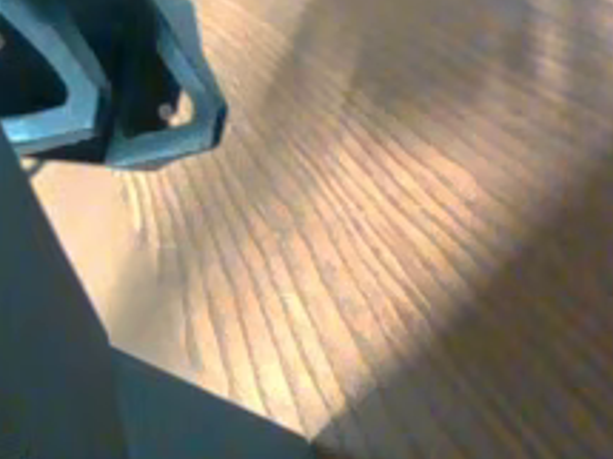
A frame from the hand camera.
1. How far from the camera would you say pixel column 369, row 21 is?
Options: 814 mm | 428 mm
428 mm
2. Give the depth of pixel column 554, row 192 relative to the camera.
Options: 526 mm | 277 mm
277 mm
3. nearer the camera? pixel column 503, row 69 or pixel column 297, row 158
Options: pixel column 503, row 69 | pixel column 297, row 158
pixel column 503, row 69
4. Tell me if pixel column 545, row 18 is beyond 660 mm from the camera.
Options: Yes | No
No
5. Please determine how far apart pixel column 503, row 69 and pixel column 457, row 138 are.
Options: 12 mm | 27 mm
27 mm
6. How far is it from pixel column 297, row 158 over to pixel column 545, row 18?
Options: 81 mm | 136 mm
136 mm
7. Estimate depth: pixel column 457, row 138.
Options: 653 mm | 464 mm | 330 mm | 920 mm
330 mm
